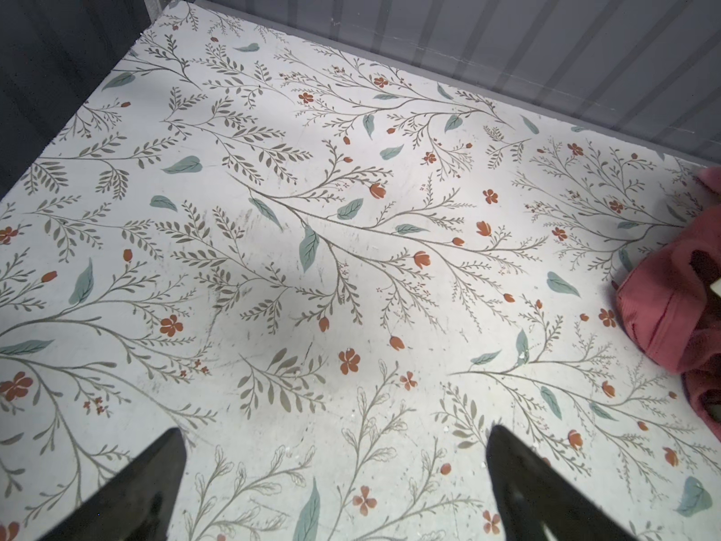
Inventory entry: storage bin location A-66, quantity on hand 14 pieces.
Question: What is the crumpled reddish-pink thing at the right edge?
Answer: It looks like a bunched-up piece of fabric.

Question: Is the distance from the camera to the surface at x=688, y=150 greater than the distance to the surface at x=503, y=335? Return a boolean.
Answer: True

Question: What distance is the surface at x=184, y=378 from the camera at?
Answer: 19.1 cm.

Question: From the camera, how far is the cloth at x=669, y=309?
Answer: Estimated at 27.6 cm.

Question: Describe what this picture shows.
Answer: Two dark, blurry gripper fingers reach over a white surface patterned with leafy stems and small flowers, with a reddish-pink fabric item at the right and grey ridged panels behind.

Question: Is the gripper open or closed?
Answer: The gripper is open.

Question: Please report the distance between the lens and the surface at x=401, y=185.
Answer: About 29.8 cm.

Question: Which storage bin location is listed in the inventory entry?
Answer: The listed storage bin location is A-66.

